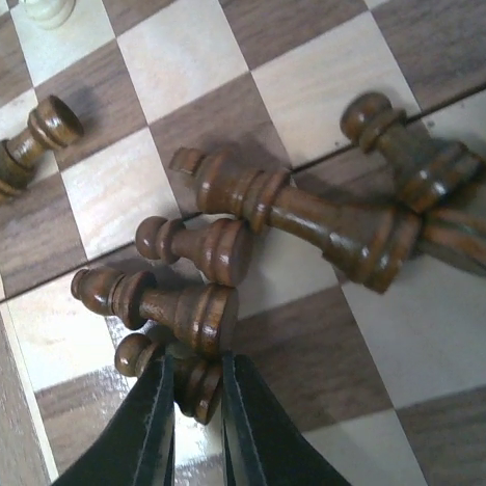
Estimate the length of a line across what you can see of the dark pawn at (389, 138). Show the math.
True span ≈ 2.9 cm
Opposite edges: (348, 104), (454, 190)
Span in the image = √((454 − 348)² + (190 − 104)²) = 136 px
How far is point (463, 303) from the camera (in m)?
0.09
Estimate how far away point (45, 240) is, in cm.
12.1
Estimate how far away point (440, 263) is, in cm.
8.9
